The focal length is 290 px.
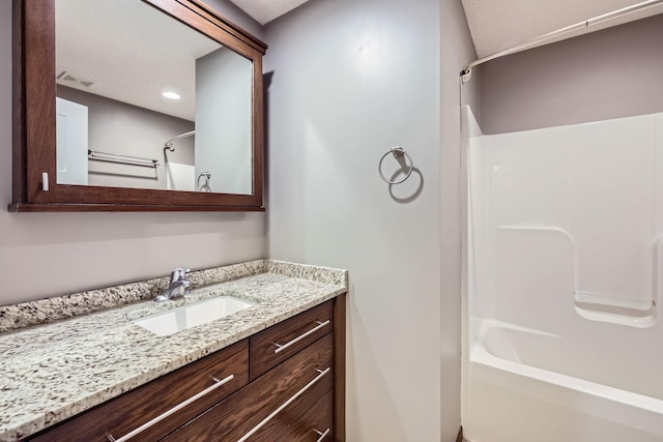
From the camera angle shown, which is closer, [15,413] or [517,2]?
[15,413]

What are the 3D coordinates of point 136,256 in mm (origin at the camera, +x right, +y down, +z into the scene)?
(-866, 156, 1292)

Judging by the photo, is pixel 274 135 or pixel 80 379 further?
pixel 274 135

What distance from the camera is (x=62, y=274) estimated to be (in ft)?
3.55

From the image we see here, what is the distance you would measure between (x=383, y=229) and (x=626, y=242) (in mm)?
1600

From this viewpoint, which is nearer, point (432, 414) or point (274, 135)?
point (432, 414)

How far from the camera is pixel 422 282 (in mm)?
1300

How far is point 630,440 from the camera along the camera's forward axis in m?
1.27

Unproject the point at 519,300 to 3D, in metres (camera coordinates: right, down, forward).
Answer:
(1.36, 0.58, 2.11)

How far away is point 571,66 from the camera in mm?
2016

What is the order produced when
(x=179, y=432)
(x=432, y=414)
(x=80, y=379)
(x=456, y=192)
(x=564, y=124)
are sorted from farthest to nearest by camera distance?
(x=564, y=124), (x=456, y=192), (x=432, y=414), (x=179, y=432), (x=80, y=379)

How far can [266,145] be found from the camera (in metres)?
1.83

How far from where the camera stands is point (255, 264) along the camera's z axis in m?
1.79

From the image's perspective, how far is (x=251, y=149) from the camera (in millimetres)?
1706

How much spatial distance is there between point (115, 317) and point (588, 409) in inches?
81.7

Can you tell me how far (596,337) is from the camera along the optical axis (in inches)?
73.3

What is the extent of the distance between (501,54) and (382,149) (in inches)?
32.5

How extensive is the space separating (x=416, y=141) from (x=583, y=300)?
65.3 inches

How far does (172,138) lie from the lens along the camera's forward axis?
137 centimetres

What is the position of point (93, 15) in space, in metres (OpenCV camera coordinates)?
(-0.91, -0.79, 1.11)

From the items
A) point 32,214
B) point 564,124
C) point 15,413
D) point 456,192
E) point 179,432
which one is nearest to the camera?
point 15,413

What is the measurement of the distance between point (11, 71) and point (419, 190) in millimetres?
1533

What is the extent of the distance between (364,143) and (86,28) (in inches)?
46.8
